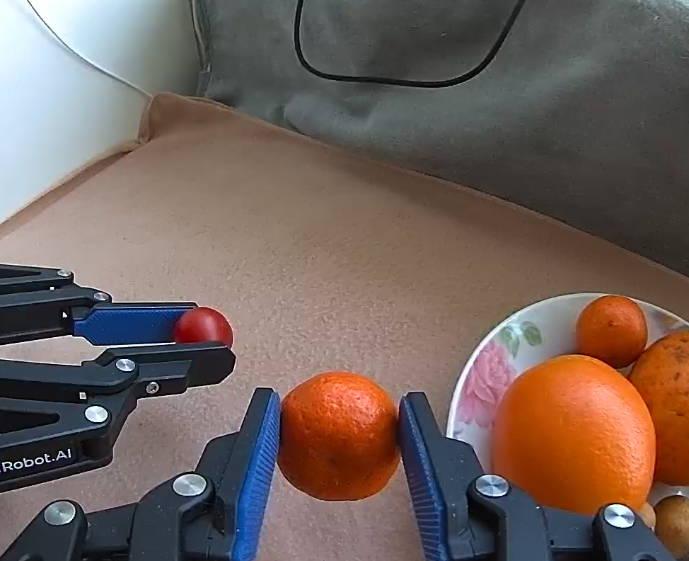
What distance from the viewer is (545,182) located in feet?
0.819

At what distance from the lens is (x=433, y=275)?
26.1 centimetres

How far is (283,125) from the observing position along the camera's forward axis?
39.5cm

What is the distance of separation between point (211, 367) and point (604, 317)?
172 mm

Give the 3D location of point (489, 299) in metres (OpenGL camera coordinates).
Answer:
(0.084, -0.011, -0.244)

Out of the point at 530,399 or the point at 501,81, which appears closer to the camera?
the point at 530,399

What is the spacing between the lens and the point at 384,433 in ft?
0.386

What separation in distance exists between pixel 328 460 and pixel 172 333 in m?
0.099

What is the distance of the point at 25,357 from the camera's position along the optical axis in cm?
22.2

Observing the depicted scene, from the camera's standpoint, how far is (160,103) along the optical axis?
0.410 m

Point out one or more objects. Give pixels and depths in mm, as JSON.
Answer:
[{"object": "small orange", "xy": [337, 435], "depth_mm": 114}, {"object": "flowery plate", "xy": [488, 370], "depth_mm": 182}]

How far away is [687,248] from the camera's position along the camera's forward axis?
0.704 ft

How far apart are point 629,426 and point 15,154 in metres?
0.485

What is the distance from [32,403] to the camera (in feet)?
0.317

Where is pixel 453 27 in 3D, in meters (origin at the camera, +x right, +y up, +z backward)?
(0.070, 0.161, -0.239)

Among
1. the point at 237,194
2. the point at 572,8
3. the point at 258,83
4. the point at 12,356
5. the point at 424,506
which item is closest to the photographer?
the point at 424,506

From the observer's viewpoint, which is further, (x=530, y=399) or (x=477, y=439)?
(x=477, y=439)

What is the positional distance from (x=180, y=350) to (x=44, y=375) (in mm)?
54
